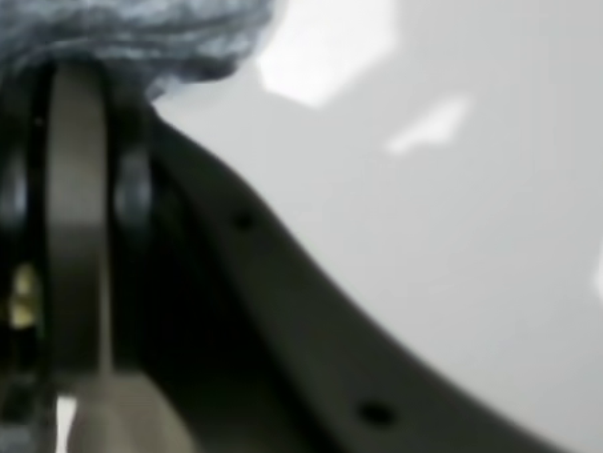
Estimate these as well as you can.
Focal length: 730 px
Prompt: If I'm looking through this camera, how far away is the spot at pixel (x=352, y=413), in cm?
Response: 6.2 centimetres

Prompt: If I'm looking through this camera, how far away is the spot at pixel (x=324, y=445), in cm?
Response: 6.1 centimetres

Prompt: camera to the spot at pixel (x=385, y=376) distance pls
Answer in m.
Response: 0.068 metres

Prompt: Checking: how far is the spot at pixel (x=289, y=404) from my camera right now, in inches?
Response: 2.5 inches

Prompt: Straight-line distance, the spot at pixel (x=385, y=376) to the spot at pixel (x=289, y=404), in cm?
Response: 0.9 centimetres

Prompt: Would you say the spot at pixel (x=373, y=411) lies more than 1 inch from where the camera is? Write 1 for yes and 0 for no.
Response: 1

